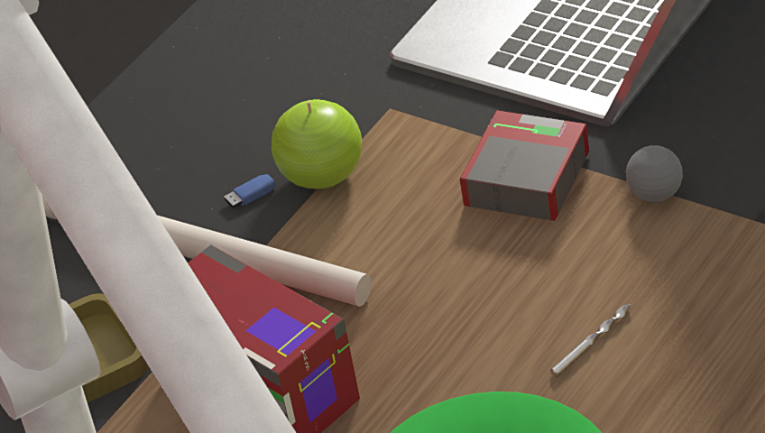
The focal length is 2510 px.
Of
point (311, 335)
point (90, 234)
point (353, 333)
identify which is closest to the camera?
point (90, 234)

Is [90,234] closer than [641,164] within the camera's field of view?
Yes

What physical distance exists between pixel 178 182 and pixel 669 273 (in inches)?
16.24

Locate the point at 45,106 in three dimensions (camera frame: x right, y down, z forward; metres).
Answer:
(-0.168, -0.055, 1.253)

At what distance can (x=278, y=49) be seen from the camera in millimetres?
2118

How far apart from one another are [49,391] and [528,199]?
469mm

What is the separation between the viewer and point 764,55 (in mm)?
2026

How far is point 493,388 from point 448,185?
225mm

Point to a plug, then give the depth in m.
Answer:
[250, 191], 1.972 m

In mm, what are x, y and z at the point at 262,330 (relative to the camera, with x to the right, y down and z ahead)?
(-84, 79, 1745)

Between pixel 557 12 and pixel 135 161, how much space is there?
1.214ft

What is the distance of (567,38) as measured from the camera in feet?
6.744

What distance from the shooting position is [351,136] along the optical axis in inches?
76.43

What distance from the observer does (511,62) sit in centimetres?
204.4

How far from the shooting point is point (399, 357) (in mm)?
1823

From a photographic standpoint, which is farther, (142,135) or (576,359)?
(142,135)

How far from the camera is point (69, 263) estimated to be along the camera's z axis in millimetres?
1952

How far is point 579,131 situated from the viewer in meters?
1.938
